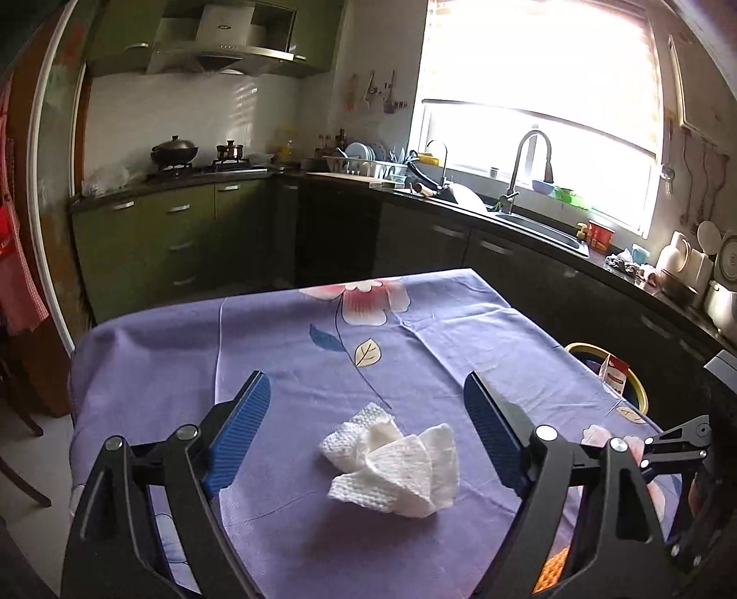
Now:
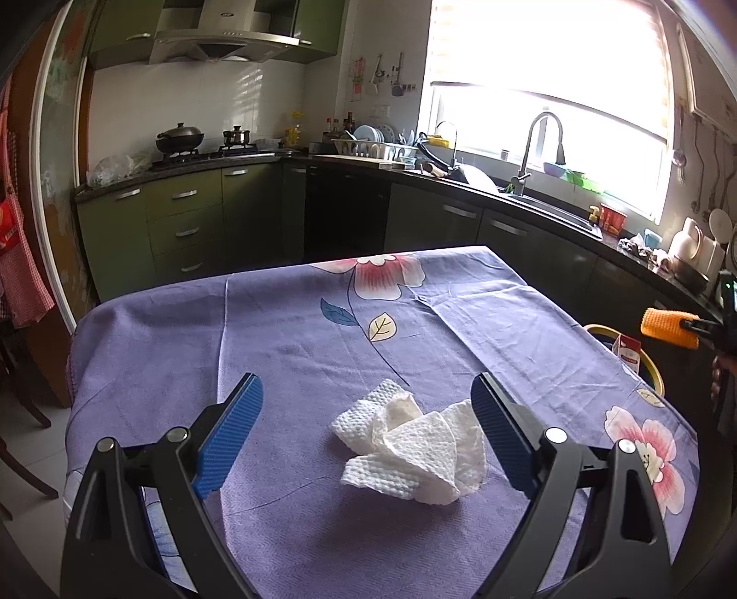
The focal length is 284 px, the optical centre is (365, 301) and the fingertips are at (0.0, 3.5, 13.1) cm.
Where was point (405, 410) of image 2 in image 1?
[386, 433]
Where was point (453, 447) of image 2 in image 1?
[428, 466]
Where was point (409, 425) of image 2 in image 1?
[389, 446]
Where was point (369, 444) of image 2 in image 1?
[353, 463]
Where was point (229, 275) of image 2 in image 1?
[223, 300]
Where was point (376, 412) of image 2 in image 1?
[360, 434]
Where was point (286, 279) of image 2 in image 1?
[277, 306]
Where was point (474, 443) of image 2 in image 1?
[449, 463]
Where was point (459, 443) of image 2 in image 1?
[434, 463]
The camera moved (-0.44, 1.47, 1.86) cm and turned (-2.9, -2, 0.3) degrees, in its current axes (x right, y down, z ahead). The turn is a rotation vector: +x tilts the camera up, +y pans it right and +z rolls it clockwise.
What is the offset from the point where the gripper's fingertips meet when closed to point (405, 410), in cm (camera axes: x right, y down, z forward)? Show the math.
Match in image 1: (386, 433)
Lens distortion: small
Corrected for the turn = (386, 433) rotated by (2.9, 2, -0.3) degrees = (396, 416)
Disparity in x = 396 - 405 = -9 px, too small to triangulate
Depth ~ 18.7 cm
Right of the camera ~ 2.7 cm
Down from the camera ~ 7.6 cm
Offset = (right, down, depth) - fingertips = (2.7, 7.6, 18.7) - (0.0, 3.5, 13.1) = (2.7, 4.1, 5.6) cm
If I closed now, would that point be between the fingertips? no
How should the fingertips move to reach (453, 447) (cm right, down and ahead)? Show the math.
Match in image 1: (428, 466)
Lens distortion: too large to triangulate
Depth ~ 14.9 cm
Right of the camera ~ 5.2 cm
Down from the camera ~ 8.7 cm
Offset = (right, down, depth) - fingertips = (5.2, 8.7, 14.9) - (0.0, 3.5, 13.1) = (5.2, 5.2, 1.8) cm
If I closed now, would that point be between the fingertips? no
